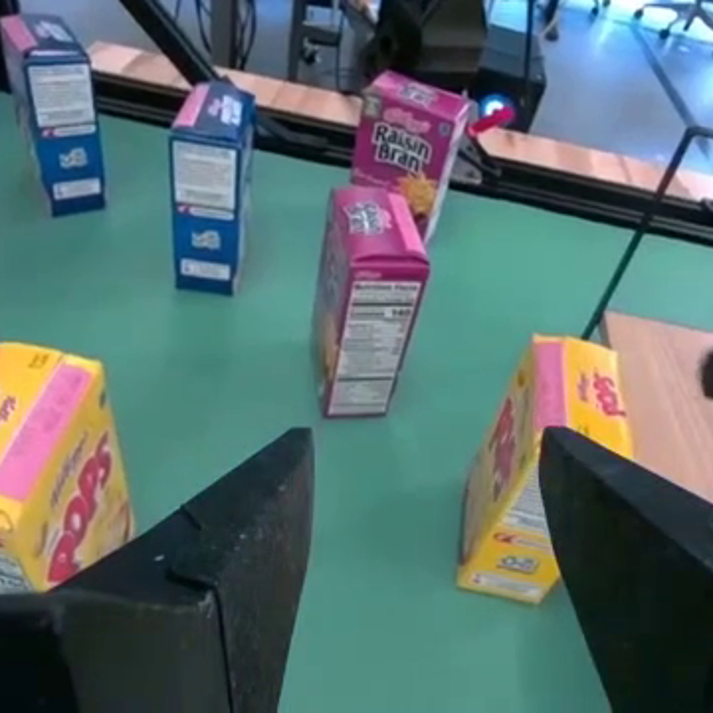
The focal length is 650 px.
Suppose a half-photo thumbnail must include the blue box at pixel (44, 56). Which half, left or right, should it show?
left

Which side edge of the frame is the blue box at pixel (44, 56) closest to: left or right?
left

